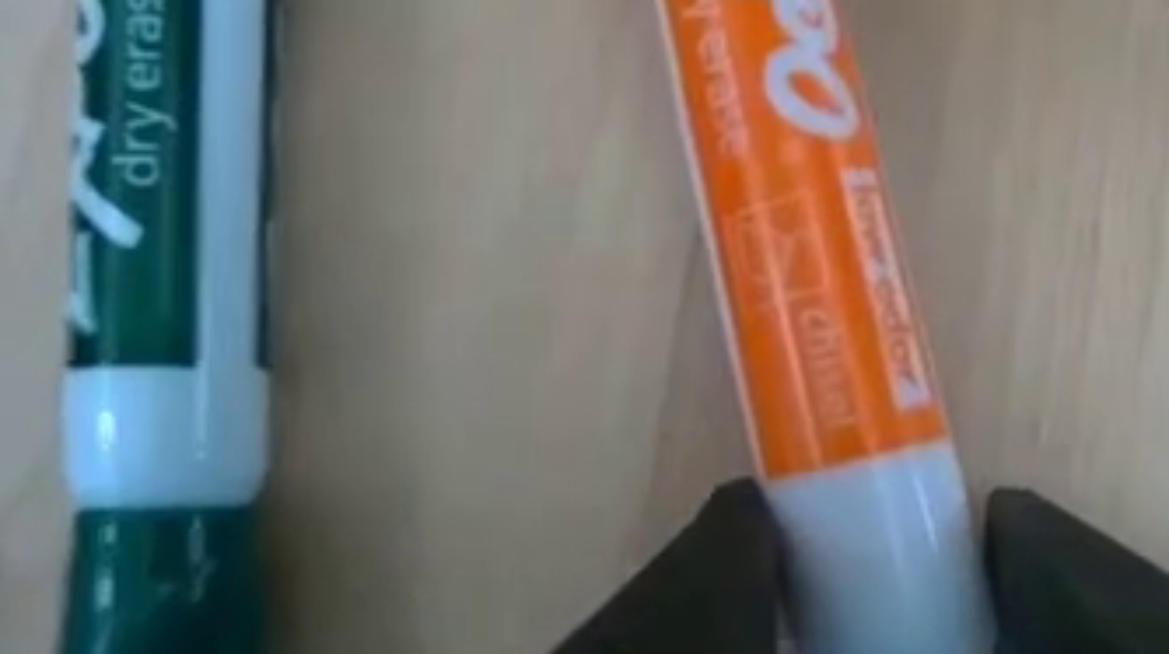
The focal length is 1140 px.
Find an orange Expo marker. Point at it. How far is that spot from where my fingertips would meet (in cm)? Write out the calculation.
Where the fingertips would meet: at (869, 564), depth ≈ 10.9 cm
Orange Expo marker: at (785, 271), depth ≈ 9.9 cm
Forward = object depth − fingertip depth = 9.9 − 10.9 = -1.0 cm
Right of the fingertips ≈ -0.8 cm
Down from the fingertips ≈ -2.7 cm
Distance = √(forward² + right² + down²) = √((-1.0)² + (-0.8)² + (-2.7)²) = 3.0 cm
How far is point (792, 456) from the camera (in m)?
0.096
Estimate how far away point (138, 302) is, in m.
0.096
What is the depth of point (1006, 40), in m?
0.114
